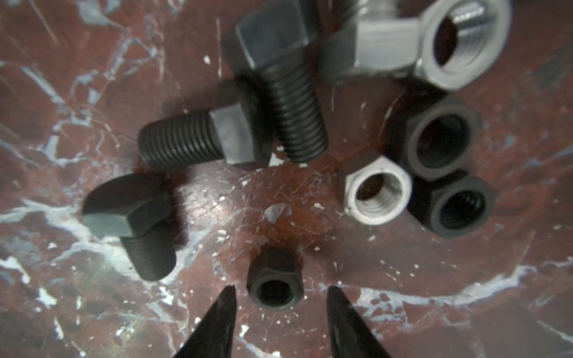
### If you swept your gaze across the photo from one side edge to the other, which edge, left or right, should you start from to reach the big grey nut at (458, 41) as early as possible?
Right.

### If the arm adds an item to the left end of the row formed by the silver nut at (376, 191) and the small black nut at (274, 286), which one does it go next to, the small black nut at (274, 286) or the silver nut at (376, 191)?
The small black nut.

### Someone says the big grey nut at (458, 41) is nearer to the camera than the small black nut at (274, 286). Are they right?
Yes.

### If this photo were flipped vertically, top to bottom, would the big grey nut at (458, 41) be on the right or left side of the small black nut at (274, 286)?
Right.

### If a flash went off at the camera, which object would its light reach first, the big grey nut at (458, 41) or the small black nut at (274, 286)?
The big grey nut.

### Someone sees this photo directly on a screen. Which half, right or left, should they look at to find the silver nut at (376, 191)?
Right.

